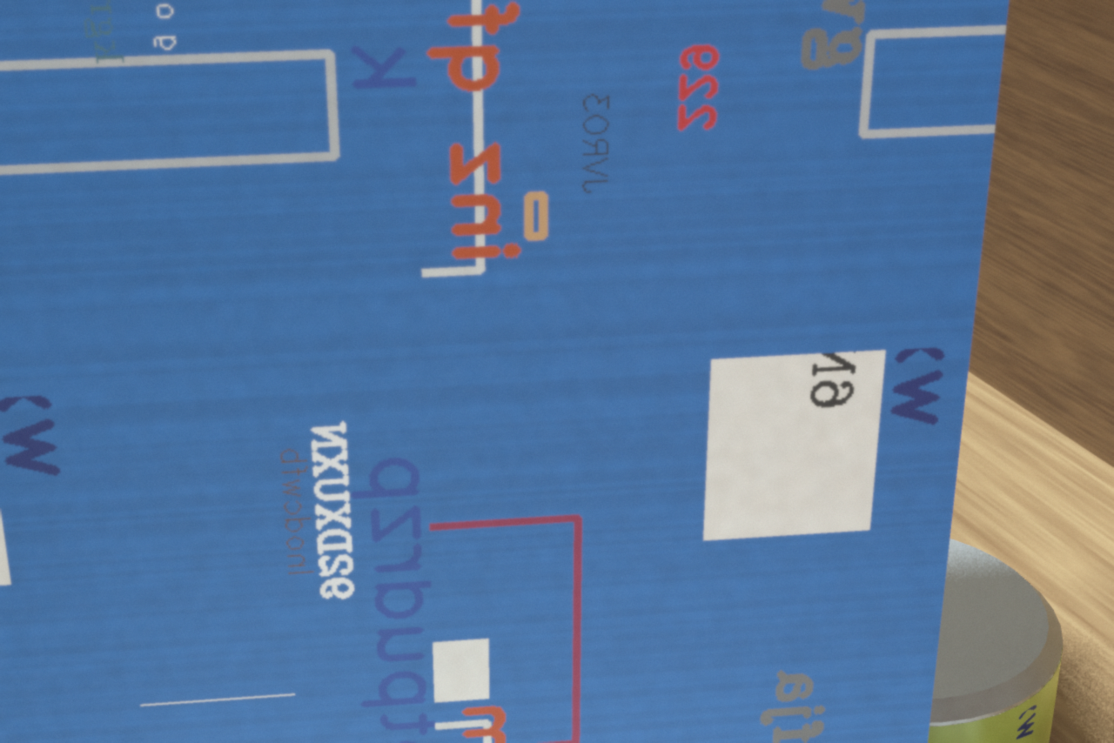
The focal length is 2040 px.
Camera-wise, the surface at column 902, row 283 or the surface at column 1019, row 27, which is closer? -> The surface at column 902, row 283 is closer.
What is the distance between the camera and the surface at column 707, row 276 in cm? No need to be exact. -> It's 36 centimeters away.
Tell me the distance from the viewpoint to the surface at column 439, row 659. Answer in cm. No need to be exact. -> That's 39 centimeters.
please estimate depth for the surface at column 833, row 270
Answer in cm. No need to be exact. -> 36 centimeters.
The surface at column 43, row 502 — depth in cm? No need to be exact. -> Approximately 36 centimeters.
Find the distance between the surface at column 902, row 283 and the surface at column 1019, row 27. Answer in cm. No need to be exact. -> Around 295 centimeters, point to point.
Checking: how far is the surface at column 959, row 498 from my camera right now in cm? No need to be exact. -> Around 63 centimeters.
